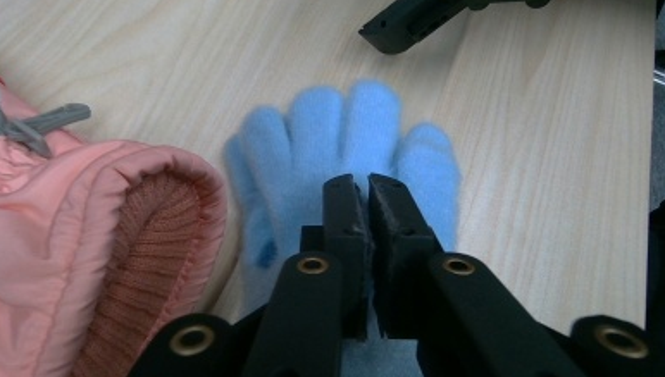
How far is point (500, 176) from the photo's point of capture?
0.165 m

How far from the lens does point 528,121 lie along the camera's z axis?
7.02 inches

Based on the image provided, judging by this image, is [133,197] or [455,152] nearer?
[133,197]

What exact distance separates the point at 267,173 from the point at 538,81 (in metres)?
0.150

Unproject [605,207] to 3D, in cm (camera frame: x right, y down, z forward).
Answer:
(12.1, 0.8, 16.6)

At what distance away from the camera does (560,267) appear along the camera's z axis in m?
0.153

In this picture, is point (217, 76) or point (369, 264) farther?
point (217, 76)

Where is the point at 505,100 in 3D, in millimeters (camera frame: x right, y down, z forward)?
(84, -43, 181)

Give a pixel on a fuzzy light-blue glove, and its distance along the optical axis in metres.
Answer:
[343, 123], 0.132 metres

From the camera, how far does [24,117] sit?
121 mm

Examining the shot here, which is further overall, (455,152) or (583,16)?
(583,16)

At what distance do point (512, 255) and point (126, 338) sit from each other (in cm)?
14.2

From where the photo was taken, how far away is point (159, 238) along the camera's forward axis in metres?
0.116

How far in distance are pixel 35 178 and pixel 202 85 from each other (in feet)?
0.272

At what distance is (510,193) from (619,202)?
0.052 meters

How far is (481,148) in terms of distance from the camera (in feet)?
0.555

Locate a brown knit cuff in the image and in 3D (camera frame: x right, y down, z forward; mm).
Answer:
[150,257], at (-56, 21, 115)

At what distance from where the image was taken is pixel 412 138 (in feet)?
0.430

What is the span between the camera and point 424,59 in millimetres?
185
